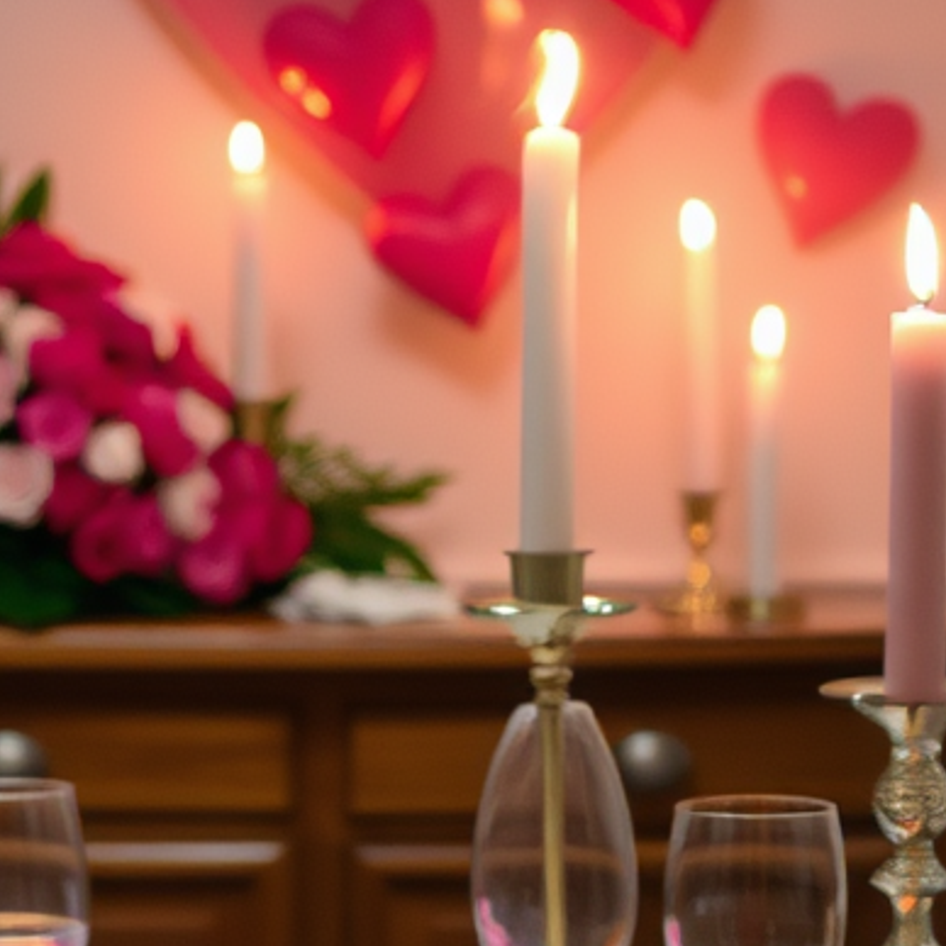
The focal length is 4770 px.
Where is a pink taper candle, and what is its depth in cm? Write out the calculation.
Location: (917, 479)
Edges: (915, 698), (922, 213)
Apparent size = √((922 − 915)² + (698 − 213)²) = 485 px
Physical size ≈ 18.6 cm
Distance from the camera = focal length × physical size / apparent size = 4770 × 18.6 / 485 = 182.9 cm
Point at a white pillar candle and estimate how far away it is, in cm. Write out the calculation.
Location: (549, 310)
Edges: (544, 549), (552, 35)
Apparent size = √((552 − 544)² + (549 − 35)²) = 514 px
Physical size ≈ 20.4 cm
Distance from the camera = focal length × physical size / apparent size = 4770 × 20.4 / 514 = 189.3 cm
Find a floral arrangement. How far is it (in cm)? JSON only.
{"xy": [40, 427], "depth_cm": 333.6}
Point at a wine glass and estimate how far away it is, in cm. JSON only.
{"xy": [6, 939], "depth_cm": 198.8}
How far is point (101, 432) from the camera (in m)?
3.354
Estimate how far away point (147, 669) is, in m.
3.276
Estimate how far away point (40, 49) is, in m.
3.607
